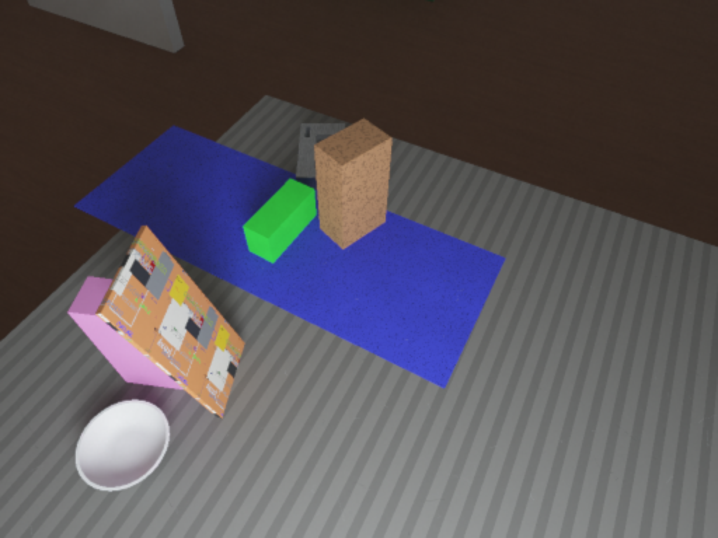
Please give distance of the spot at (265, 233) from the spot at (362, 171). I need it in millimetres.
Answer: 152
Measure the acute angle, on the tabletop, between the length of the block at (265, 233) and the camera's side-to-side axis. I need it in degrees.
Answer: 59
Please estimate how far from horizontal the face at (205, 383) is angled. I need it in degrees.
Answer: 75
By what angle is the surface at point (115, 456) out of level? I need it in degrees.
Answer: 0
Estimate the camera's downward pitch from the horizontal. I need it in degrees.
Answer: 53
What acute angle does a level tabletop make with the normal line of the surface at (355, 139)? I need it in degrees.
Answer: 90
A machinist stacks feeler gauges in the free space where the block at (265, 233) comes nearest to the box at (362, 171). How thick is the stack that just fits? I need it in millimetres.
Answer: 20
